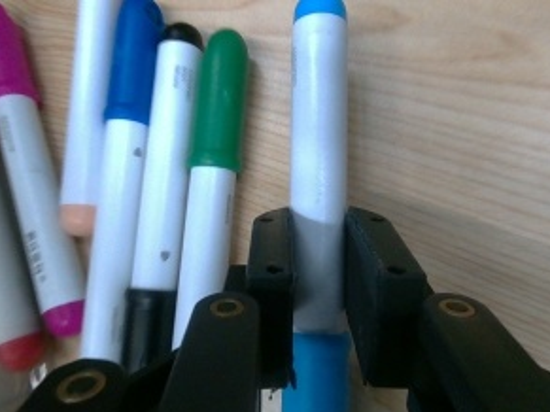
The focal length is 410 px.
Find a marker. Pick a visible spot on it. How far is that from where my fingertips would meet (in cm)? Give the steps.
Where the fingertips would meet: pixel (309, 250), depth ≈ 11.2 cm
Marker: pixel (214, 159), depth ≈ 12.6 cm
Forward = object depth - fingertip depth = 12.6 - 11.2 = 1.4 cm
Right of the fingertips ≈ -2.8 cm
Down from the fingertips ≈ -2.7 cm
Total distance = √(forward² + right² + down²) = √(1.4² + (-2.8)² + (-2.7)²) = 4.1 cm
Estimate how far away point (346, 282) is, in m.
0.10
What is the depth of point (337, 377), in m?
0.09
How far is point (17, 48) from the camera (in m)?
0.16
